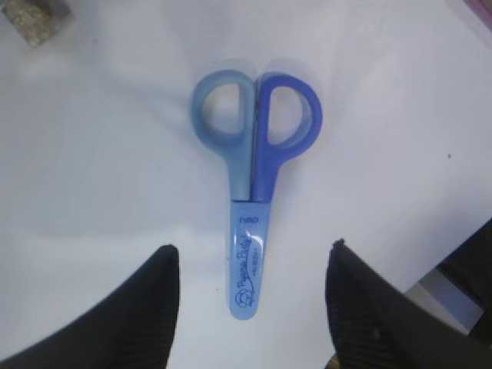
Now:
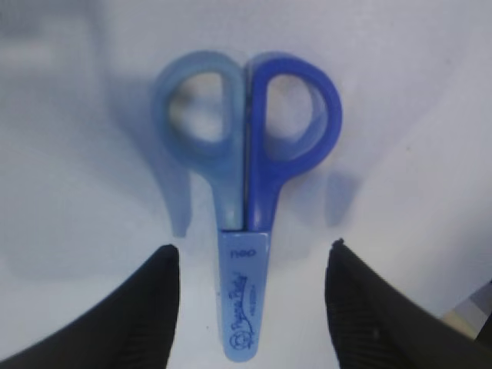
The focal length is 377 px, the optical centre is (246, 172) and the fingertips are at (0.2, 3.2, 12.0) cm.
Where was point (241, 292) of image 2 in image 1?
[246, 254]
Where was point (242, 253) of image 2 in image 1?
[248, 219]
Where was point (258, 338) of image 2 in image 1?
[258, 297]
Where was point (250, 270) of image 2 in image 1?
[254, 235]
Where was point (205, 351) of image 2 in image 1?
[214, 312]
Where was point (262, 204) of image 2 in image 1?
[265, 180]
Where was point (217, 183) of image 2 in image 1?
[231, 163]
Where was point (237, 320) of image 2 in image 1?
[242, 279]
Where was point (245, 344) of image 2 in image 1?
[247, 302]
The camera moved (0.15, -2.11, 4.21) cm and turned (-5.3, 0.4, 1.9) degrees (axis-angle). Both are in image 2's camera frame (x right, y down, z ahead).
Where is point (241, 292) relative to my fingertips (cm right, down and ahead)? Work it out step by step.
In image 1: (246, 254)
Lens distortion: small
Corrected for the turn = (246, 254) rotated by (5.3, -0.4, -1.9) degrees = (245, 218)
Parallax in y = 218 − 292 = -74 px
Pixels from centre = 218 − 172 = 46 px
Depth = (focal length × move down − pixels from centre × move ahead) ÷ parallax = (377 × (-2.11) − 46 × 4.21) ÷ (-74) = (-795.47 − 193.66) ÷ (-74) = -989.13 ÷ (-74) = 13.4 cm
Right of the camera = (x − centre x) × depth ÷ focal length = (241 − 246) × 13.4 ÷ 377 = -0.2 cm
Down from the camera = (y − centre y) × depth ÷ focal length = (292 − 172) × 13.4 ÷ 377 = 4.3 cm
From the fingertips = (right, down, depth) − fingertips = (-0.2, 4.3, 13.4) − (0.2, 3.2, 12.0) = (-0.4, 1.1, 1.4) cm
Between the fingers? maybe
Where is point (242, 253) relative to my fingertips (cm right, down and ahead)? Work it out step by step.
In image 1: (248, 219)
Lens distortion: small
Corrected for the turn = (248, 219) rotated by (5.3, -0.4, -1.9) degrees = (246, 184)
Parallax in y = 184 − 253 = -69 px
Pixels from centre = 184 − 172 = 12 px
Depth = (focal length × move down − pixels from centre × move ahead) ÷ parallax = (377 × (-2.11) − 12 × 4.21) ÷ (-69) = (-795.47 − 50.52) ÷ (-69) = -845.99 ÷ (-69) = 12.3 cm
Right of the camera = (x − centre x) × depth ÷ focal length = (242 − 246) × 12.3 ÷ 377 = -0.1 cm
Down from the camera = (y − centre y) × depth ÷ focal length = (253 − 172) × 12.3 ÷ 377 = 2.6 cm
From the fingertips = (right, down, depth) − fingertips = (-0.1, 2.6, 12.3) − (0.2, 3.2, 12.0) = (-0.3, -0.6, 0.3) cm
Between the fingers? yes
